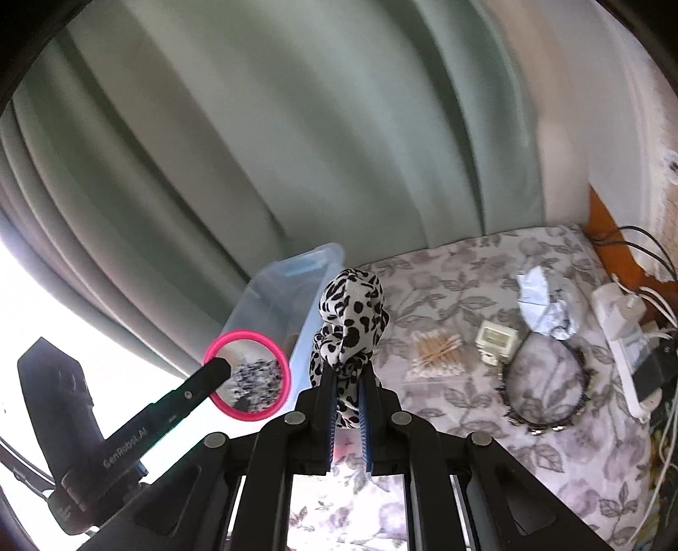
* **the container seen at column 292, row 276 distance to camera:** 45cm
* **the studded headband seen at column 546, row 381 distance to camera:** 24cm
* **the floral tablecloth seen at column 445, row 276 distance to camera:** 44cm
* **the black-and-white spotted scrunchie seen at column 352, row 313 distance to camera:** 10cm
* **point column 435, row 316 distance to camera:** 40cm
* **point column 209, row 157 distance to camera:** 37cm
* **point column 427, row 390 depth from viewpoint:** 33cm
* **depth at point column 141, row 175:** 32cm
